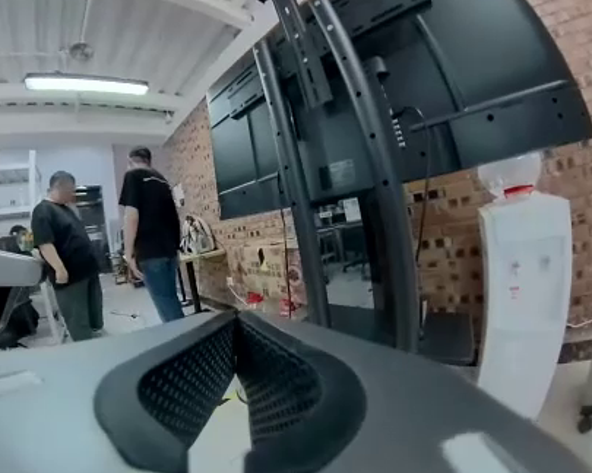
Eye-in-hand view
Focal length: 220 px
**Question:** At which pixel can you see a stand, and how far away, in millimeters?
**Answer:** [373, 136], 383 mm

